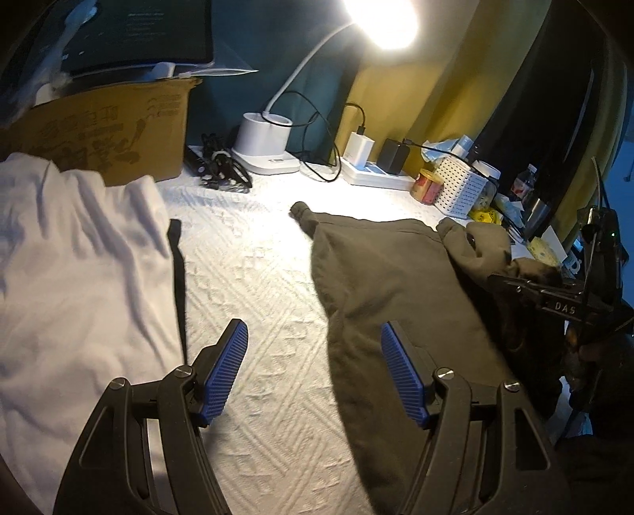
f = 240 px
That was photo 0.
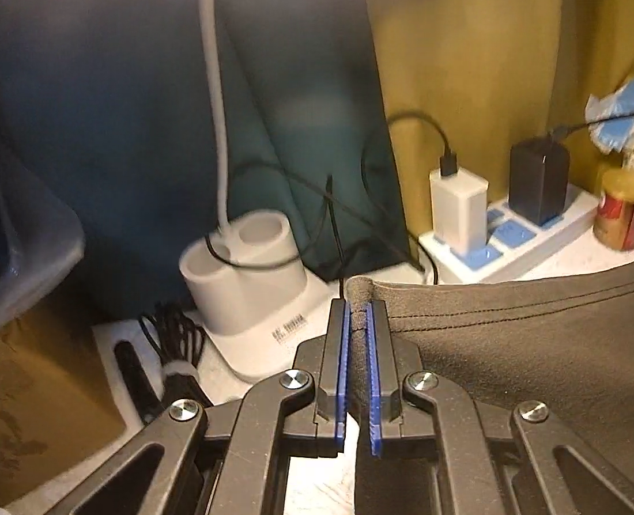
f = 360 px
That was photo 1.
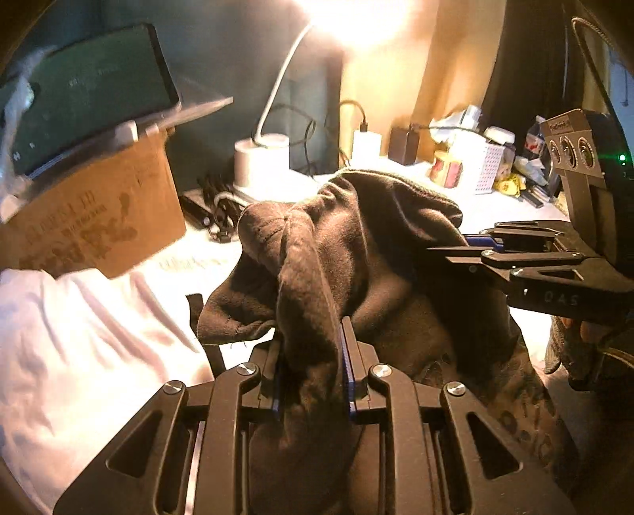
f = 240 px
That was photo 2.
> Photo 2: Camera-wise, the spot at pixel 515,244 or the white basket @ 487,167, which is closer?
spot at pixel 515,244
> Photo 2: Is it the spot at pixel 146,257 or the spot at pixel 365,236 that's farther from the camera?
spot at pixel 146,257
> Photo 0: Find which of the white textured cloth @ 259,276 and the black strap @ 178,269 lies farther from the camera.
white textured cloth
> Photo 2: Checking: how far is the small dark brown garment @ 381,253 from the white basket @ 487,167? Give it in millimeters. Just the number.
422
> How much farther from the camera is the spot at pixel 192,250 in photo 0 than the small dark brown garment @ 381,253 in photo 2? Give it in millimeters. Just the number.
57
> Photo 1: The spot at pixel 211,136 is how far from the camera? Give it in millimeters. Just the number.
209
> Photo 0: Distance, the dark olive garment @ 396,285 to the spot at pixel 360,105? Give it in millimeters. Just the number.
338
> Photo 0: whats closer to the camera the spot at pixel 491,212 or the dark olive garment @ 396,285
dark olive garment @ 396,285
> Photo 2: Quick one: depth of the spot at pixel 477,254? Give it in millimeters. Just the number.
125
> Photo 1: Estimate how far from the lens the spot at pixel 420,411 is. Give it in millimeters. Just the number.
73
